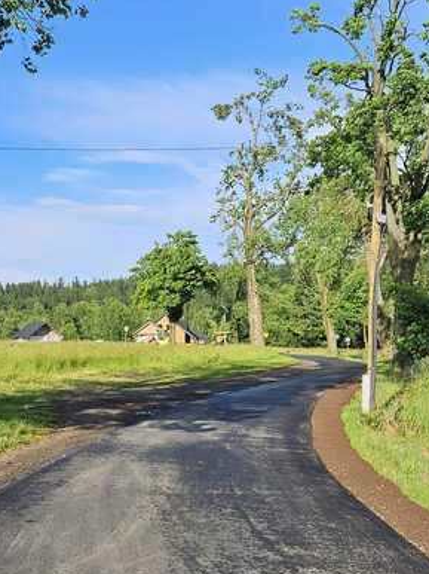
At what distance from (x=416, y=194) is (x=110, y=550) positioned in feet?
67.9

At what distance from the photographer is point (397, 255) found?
2463cm

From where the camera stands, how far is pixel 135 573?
5.73 meters

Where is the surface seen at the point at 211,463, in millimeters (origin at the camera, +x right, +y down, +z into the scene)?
(-42, 2802, 10596)

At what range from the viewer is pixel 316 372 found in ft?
114

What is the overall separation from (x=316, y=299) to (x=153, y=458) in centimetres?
6725

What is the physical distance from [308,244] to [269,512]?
22.3 metres

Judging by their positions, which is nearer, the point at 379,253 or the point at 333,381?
the point at 379,253

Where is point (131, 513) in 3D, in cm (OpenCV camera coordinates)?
(-94, 258, 759)

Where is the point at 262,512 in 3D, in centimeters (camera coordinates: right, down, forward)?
(57, 272, 793)

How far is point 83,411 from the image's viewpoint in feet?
55.9

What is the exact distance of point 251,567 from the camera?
6.01 meters

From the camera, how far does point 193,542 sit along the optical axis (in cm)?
666

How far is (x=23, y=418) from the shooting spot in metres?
14.6

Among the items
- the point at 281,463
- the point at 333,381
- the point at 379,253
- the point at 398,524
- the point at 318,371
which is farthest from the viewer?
the point at 318,371

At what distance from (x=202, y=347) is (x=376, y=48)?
24478 millimetres

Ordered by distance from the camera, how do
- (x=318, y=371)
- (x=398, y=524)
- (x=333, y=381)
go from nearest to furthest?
(x=398, y=524) → (x=333, y=381) → (x=318, y=371)

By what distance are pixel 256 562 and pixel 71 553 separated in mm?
1713

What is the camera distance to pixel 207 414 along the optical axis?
16.6 m

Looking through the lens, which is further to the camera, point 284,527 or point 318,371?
point 318,371

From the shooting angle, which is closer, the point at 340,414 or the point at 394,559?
the point at 394,559

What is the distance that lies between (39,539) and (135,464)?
372cm

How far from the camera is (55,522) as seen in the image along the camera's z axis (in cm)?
719
